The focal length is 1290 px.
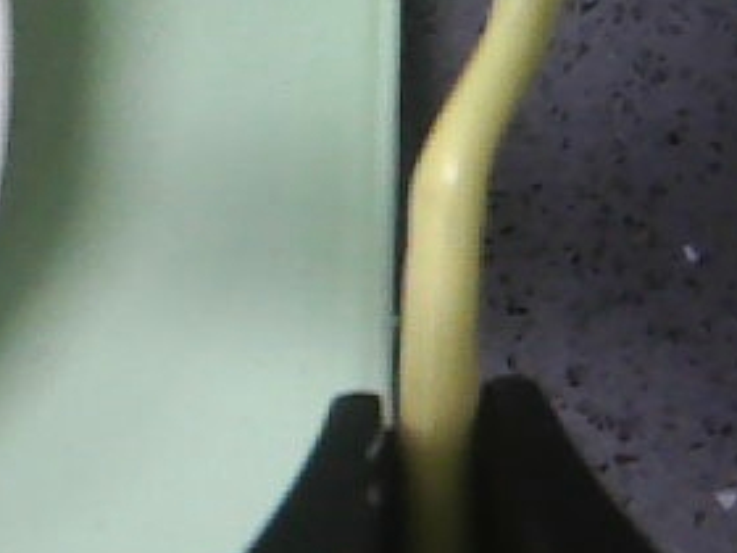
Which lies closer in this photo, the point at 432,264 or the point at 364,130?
the point at 432,264

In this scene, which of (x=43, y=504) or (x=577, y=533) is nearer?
(x=577, y=533)

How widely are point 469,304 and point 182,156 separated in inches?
4.33

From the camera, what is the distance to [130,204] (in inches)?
8.19

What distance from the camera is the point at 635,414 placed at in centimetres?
20.8

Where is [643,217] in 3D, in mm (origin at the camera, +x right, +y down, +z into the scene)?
(44, -9, 205)

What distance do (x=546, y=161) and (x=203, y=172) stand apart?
0.179 ft

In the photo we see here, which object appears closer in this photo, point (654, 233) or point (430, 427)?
point (430, 427)

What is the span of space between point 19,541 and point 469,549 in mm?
133

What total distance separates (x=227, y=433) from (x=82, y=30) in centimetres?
6.8

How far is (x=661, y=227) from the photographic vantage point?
0.673 feet

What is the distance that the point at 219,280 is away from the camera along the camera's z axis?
0.681ft

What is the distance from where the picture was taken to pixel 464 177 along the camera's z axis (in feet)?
0.342

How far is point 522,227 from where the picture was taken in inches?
8.14

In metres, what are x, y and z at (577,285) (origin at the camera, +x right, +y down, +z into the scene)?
(0.033, 0.001, 0.207)

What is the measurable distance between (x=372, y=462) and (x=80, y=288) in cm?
12.1

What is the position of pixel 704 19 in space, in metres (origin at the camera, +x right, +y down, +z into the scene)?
(0.054, -0.041, 0.202)

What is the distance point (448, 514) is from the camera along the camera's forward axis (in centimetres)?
9.7

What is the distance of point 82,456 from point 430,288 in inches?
4.74

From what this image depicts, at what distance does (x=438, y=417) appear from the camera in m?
0.105

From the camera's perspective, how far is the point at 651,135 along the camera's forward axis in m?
0.204
